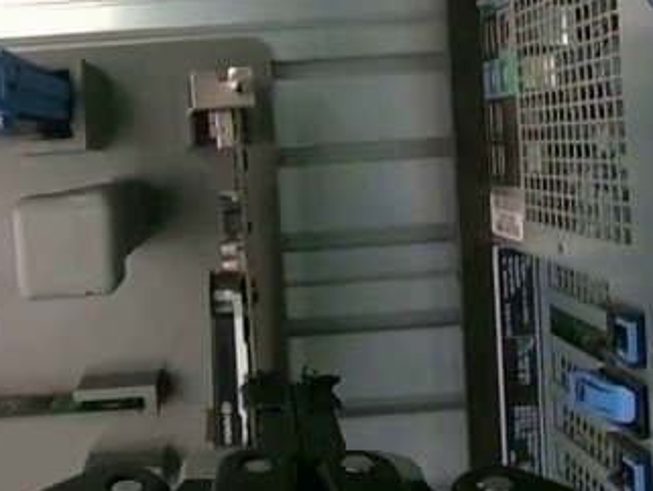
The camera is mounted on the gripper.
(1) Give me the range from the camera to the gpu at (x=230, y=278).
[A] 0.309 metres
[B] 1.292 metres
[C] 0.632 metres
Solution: A
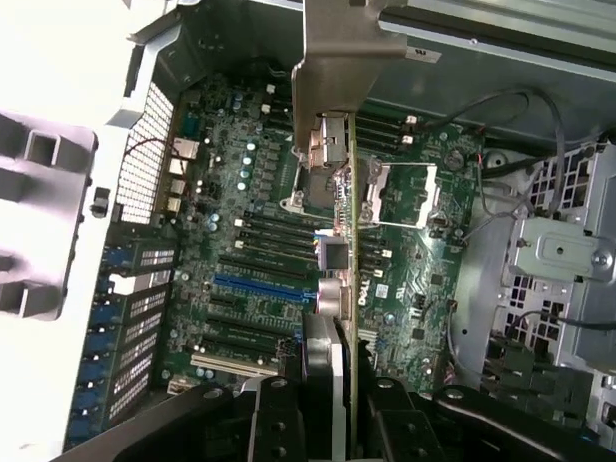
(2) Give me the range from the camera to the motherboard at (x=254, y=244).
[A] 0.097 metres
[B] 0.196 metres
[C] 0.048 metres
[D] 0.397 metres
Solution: D
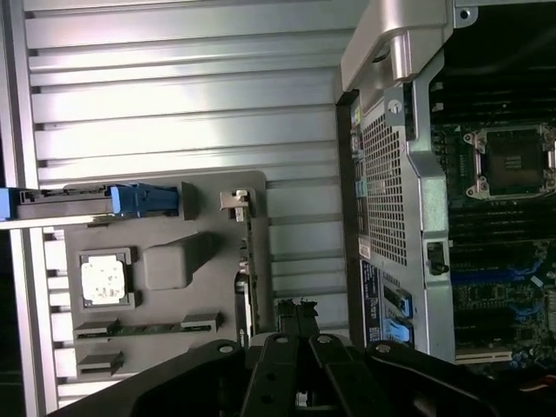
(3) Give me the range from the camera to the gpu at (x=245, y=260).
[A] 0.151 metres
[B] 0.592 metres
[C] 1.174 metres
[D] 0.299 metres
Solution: D
